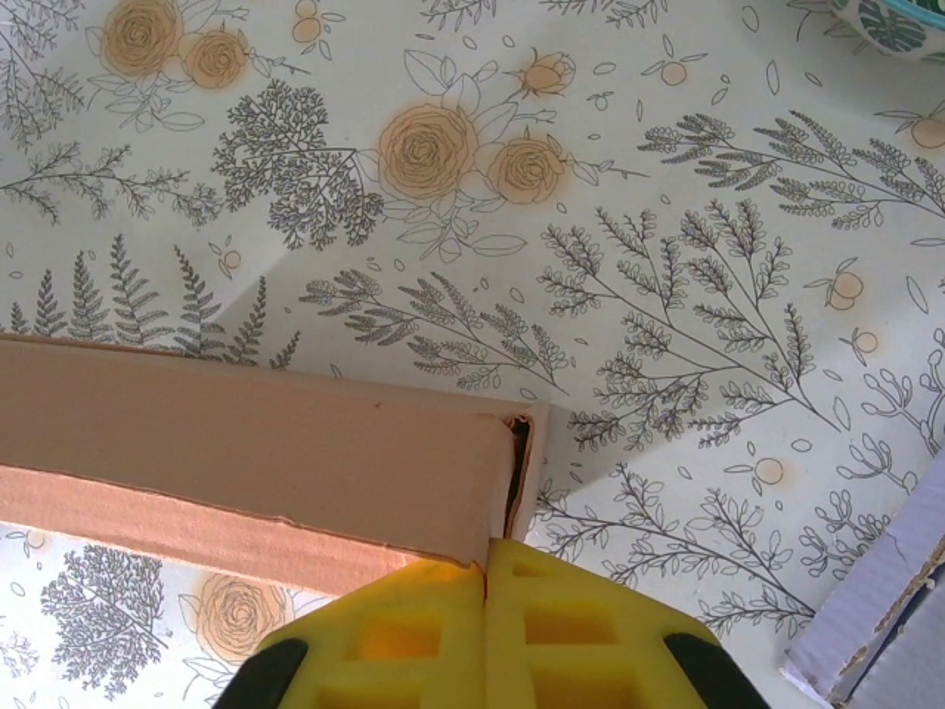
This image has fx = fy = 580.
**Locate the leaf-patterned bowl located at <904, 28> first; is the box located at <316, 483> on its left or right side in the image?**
left

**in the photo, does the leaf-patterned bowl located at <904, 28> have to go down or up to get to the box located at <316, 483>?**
down

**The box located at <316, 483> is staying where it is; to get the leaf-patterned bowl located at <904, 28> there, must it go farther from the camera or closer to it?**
closer

